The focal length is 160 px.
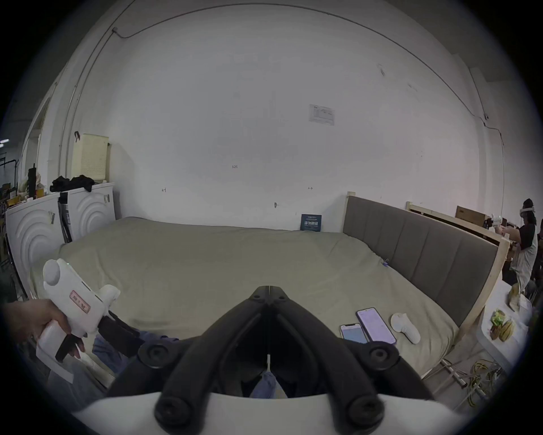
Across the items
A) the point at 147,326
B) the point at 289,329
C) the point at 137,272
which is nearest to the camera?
the point at 289,329

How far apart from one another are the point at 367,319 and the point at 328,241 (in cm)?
64.9

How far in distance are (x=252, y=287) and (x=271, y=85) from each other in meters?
1.425

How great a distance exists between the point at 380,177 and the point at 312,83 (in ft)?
3.432

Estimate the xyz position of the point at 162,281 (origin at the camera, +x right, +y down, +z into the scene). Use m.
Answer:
(-0.408, 0.238, 0.479)

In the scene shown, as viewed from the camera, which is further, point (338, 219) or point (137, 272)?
point (338, 219)

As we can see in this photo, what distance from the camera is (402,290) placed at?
1.488ft

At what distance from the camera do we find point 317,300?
489 mm

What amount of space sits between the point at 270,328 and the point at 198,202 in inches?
51.81

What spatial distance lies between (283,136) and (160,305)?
1.272m

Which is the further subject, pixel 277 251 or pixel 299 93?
pixel 299 93

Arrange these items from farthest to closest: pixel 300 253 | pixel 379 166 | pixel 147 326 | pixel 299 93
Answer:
pixel 379 166 → pixel 299 93 → pixel 300 253 → pixel 147 326

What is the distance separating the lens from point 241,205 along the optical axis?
4.145ft

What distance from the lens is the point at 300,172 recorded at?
4.029 feet

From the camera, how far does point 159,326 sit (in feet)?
0.975

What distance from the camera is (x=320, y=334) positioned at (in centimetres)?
5.6

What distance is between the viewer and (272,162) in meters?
1.199

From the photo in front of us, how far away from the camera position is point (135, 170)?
1120mm

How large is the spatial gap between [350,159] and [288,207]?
2.274 feet

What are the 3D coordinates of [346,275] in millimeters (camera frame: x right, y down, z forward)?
(322, 247, 618)

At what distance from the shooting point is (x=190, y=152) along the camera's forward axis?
1.135m

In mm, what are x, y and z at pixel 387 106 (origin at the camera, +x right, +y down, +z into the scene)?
(1177, -1127, 1092)
